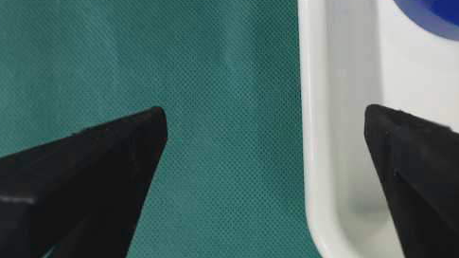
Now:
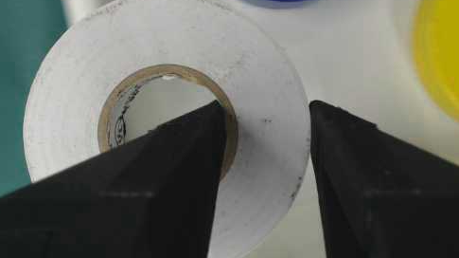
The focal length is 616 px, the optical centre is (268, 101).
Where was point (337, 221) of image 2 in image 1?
on the gripper
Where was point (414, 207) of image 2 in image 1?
on the gripper
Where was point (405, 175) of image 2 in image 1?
on the gripper
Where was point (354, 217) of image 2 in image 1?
on the gripper
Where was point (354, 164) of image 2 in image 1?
on the gripper
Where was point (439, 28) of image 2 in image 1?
out of view
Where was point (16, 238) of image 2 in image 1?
on the gripper
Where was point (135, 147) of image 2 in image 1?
on the gripper
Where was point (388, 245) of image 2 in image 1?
on the gripper
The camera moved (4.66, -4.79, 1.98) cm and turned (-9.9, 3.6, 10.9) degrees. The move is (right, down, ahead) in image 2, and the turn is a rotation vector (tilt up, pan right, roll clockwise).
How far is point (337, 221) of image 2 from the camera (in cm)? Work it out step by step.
Same point in image 1: it moves with the camera, so can't triangulate
Estimated depth ≈ 12.6 cm
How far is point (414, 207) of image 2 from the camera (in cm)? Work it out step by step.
Same point in image 1: it moves with the camera, so can't triangulate
Estimated depth ≈ 8.5 cm
